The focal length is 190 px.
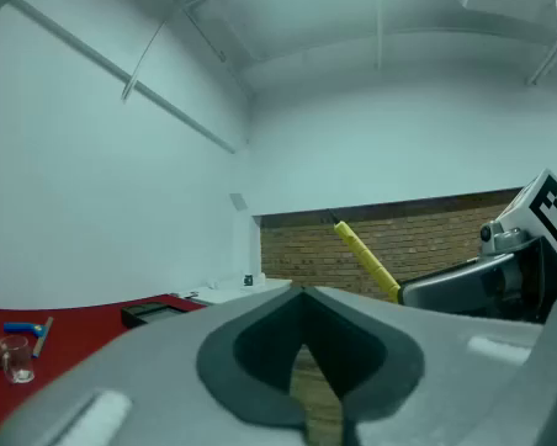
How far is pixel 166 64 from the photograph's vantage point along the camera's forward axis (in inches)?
41.95

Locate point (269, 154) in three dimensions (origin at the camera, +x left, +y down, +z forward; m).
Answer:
(0.119, -0.795, 2.076)

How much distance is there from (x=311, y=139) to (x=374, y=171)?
77.3cm

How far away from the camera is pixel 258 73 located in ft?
6.21

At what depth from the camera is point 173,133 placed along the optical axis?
130.3cm

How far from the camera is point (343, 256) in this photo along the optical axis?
1.84 metres

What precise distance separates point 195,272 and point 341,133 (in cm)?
195.3

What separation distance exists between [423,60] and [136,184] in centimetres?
323.7

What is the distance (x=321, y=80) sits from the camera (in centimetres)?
189.5

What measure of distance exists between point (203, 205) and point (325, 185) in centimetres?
118.3

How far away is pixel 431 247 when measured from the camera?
1.48 meters

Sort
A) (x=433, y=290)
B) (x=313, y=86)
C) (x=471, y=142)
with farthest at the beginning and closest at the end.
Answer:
1. (x=313, y=86)
2. (x=471, y=142)
3. (x=433, y=290)

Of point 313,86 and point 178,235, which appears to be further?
point 313,86

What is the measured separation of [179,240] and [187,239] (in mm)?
86

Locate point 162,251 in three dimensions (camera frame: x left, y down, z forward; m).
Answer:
(0.829, 0.222, 1.251)

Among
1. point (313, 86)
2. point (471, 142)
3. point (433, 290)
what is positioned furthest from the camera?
point (313, 86)

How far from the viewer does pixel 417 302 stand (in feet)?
0.41

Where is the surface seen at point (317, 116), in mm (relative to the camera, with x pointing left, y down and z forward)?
(-430, -1225, 1879)

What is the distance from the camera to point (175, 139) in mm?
1333

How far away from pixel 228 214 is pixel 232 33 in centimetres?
198.8

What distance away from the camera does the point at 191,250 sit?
4.947 ft

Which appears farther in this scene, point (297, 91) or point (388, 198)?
point (297, 91)

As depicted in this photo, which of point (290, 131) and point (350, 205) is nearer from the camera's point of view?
point (350, 205)
